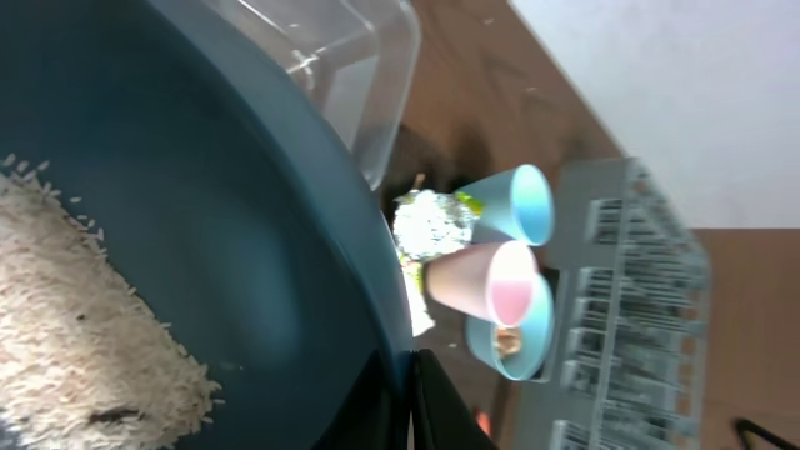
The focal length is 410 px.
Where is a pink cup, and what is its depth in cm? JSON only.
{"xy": [481, 276], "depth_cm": 34.4}
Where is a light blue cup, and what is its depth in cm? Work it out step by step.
Location: (495, 189)
Opposite edges: (501, 173), (517, 239)
Size in pixels = sqrt((517 - 501)**2 + (239 - 173)**2) = 68 px
Real size ~ 6.4 cm
Distance = focal length * real size / size in pixels = 410 * 6.4 / 68 = 38.6 cm
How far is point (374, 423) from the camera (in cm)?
6.1
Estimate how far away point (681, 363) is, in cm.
80.4
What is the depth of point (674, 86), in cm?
58.9
